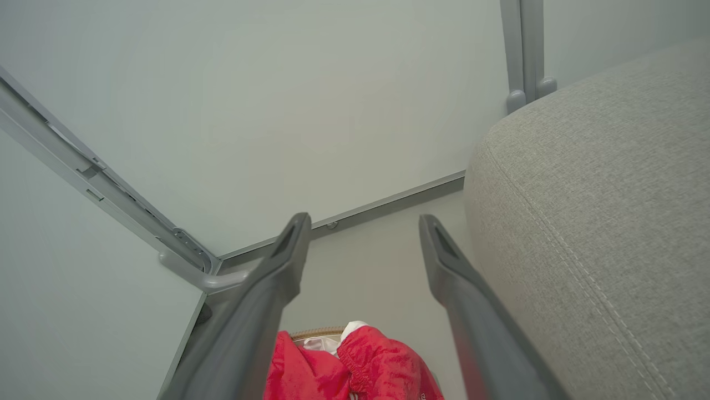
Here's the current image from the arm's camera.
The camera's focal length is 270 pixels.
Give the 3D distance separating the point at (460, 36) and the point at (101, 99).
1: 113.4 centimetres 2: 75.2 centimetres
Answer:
2
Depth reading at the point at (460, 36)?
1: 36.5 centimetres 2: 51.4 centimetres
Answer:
2
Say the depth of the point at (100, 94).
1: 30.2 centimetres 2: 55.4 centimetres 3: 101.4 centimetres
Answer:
2
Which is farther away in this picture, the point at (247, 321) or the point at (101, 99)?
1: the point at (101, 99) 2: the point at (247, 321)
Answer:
1
